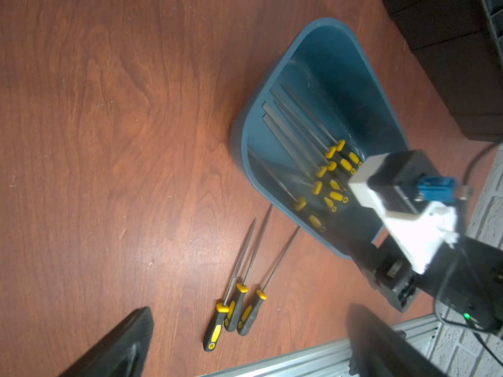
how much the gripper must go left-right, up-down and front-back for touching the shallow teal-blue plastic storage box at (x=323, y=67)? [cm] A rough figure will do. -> 8 right, 10 up and 22 forward
